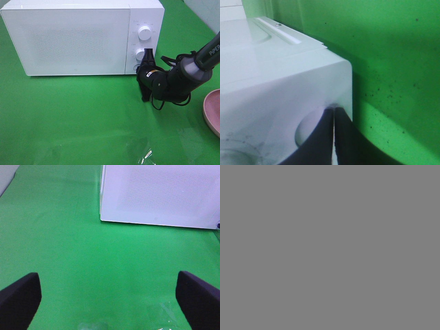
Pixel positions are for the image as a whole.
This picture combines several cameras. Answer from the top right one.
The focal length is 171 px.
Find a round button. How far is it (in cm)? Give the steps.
Position in the image: (307, 129)
Edge pixels: (295, 142), (320, 106)
Span in the image = √((320 - 295)² + (142 - 106)²) = 44 px
Real span ≈ 2.7 cm
Distance = focal length × real span / span in the image = 171 × 2.7 / 44 = 10.5 cm
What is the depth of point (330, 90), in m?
0.109
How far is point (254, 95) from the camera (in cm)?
8.7
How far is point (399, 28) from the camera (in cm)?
9.2
